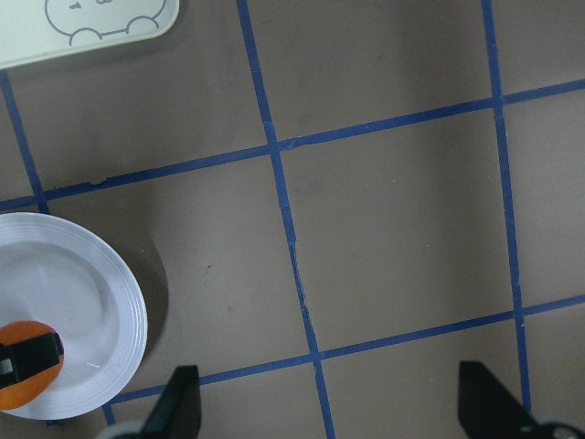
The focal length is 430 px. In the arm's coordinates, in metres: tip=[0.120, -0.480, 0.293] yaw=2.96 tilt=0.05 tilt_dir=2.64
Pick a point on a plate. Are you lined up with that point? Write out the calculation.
Plate: pixel (66, 281)
Going straight down, the gripper lands at: (293, 238)
Gap right in the picture ≈ -0.241 m
Gap up in the picture ≈ -0.038 m
Picture right, in the arm's axes = (cos(yaw), sin(yaw)) = (cos(2.96), sin(2.96)) = (-0.984, 0.181)
Picture up, in the arm's axes = (-sin(yaw), cos(yaw)) = (-0.181, -0.984)
Move = gap right · picture right + gap up · picture up = -0.241 · (-0.984, 0.181) + (-0.038) · (-0.181, -0.984) = (0.244, -0.006) m
New position = tip + move = (0.120, -0.480) + (0.244, -0.006) = (0.364, -0.486) m
Length of the move = √(0.244² + (-0.006)²) = 0.244 m
Lined up (within 0.02 m)? 0.244 ≥ 0.02, so no
